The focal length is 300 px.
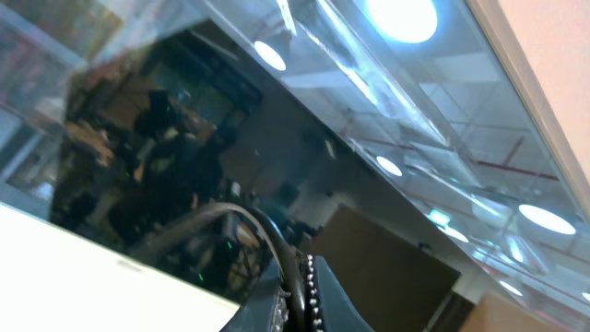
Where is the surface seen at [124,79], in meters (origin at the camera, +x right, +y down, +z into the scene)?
(-0.309, -0.156, 0.533)

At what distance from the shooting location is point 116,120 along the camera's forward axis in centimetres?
53.7

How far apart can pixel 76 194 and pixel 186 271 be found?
24.9cm

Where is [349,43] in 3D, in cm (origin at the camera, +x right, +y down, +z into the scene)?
(14.3, -33.3, 81.1)

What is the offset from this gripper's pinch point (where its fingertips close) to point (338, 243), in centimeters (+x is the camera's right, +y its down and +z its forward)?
(10.5, 16.0, 65.5)

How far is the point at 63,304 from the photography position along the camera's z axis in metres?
0.473

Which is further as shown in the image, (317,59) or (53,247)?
(317,59)

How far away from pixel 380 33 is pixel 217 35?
0.539 meters

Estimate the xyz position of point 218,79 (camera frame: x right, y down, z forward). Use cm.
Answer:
(-15.5, -17.0, 58.8)

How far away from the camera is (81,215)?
535 millimetres

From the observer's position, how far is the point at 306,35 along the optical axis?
2.419 feet

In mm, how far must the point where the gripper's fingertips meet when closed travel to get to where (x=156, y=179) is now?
549

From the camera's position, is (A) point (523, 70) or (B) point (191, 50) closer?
(B) point (191, 50)

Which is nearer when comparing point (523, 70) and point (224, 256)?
point (224, 256)

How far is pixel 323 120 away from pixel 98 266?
20.32 inches

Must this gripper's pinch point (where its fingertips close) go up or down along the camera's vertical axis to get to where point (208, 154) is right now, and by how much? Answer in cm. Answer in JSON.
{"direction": "up", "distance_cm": 5.8}

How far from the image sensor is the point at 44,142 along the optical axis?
506 millimetres

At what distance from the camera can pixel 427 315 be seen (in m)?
0.924

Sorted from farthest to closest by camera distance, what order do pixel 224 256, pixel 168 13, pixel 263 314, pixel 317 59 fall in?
pixel 317 59
pixel 224 256
pixel 168 13
pixel 263 314

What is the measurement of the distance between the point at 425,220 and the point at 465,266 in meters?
0.262

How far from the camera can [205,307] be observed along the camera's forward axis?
60.3 cm

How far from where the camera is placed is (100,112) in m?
0.527

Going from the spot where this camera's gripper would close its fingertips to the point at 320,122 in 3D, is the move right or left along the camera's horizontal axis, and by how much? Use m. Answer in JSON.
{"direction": "right", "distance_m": 0.054}

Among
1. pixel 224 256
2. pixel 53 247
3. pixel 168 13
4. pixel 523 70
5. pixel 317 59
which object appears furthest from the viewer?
pixel 523 70

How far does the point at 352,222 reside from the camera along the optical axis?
2.476 feet

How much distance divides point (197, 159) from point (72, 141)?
0.212 metres

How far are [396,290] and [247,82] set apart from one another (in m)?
0.696
